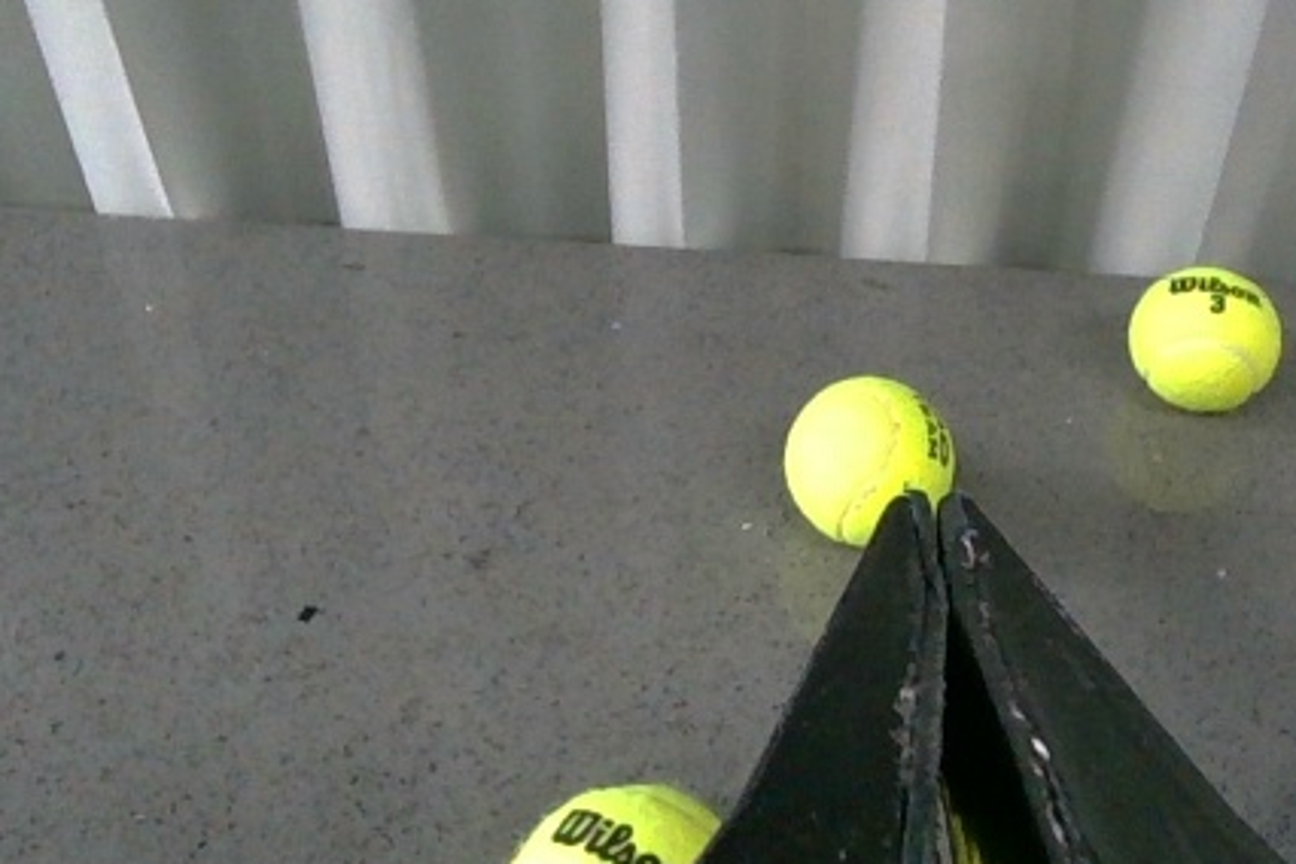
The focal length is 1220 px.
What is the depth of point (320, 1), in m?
0.61
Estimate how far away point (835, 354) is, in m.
0.60
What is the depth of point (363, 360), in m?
0.57
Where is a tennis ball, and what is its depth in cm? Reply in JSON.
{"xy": [868, 457], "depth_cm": 45.6}
